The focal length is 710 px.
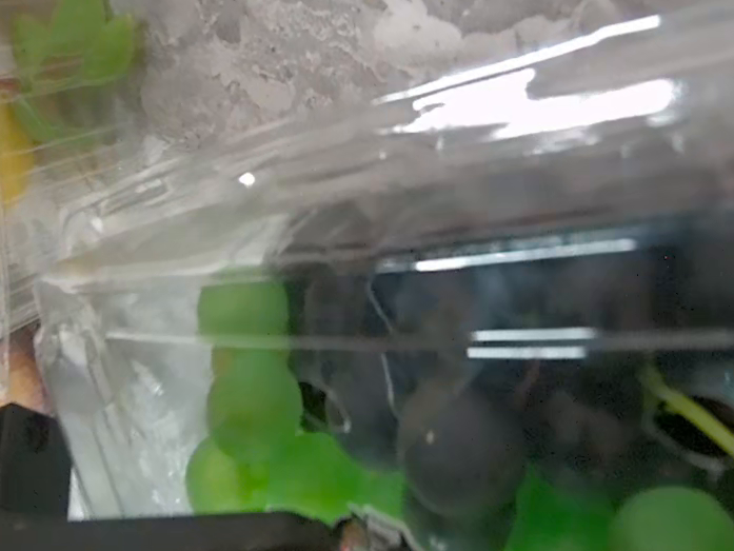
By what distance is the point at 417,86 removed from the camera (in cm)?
14.9

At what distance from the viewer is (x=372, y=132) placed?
0.528 feet

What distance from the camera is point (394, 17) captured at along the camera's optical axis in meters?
0.148

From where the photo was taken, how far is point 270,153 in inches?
7.38

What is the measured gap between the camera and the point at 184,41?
197 millimetres

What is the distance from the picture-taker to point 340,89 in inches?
6.48

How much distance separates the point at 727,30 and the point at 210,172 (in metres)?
0.145

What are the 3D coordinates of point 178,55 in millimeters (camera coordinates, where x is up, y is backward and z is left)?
(61, -202, 55)

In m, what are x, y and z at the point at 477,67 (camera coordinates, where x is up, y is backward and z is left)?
(0.039, -0.138, -0.022)

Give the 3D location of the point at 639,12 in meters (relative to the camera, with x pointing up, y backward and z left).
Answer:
(0.042, -0.115, -0.046)

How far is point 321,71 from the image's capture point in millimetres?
167

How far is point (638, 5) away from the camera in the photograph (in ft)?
0.376

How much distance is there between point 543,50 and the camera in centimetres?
12.8
